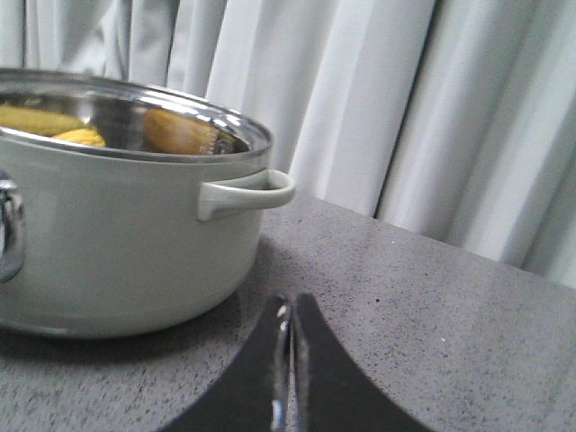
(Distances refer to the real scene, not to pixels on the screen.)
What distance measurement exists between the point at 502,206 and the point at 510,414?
0.336 m

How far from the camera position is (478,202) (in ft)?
2.035

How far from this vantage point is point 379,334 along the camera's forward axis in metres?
0.372

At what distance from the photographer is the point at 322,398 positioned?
7.0 cm

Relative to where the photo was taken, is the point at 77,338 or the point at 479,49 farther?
the point at 479,49

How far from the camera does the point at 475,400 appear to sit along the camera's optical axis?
0.321 m

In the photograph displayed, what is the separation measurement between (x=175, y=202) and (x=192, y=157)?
27mm

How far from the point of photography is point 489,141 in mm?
597

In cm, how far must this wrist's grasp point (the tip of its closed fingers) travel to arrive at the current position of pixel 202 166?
16.0

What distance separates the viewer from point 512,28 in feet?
1.783

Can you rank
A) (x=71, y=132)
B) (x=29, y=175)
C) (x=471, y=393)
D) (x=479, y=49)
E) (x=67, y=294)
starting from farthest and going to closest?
(x=479, y=49)
(x=71, y=132)
(x=471, y=393)
(x=67, y=294)
(x=29, y=175)

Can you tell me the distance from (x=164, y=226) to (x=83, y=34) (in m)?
0.750

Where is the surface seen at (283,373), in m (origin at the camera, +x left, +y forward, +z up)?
(0.002, 0.082, -0.031)

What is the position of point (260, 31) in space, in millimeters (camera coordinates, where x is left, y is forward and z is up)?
(45, 644, 255)

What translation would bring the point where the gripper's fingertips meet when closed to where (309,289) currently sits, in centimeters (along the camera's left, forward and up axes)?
(-1.6, 29.9, -4.6)

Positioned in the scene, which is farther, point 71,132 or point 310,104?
point 310,104

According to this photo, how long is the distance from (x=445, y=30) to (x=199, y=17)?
376 mm

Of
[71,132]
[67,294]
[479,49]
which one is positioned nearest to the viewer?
[67,294]

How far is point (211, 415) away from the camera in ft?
0.216

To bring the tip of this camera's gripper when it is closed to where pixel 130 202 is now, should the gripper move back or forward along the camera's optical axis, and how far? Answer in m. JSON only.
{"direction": "forward", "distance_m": 0.124}

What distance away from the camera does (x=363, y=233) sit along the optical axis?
0.579m

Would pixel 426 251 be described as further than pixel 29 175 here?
Yes

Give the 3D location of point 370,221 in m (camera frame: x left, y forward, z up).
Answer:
(-0.113, 0.629, -0.022)

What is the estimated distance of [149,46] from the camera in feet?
2.499

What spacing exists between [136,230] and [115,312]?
0.055m

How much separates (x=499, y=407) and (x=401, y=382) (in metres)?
0.072

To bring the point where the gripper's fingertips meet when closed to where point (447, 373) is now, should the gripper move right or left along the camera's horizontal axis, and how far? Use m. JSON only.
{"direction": "right", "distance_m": 0.119}
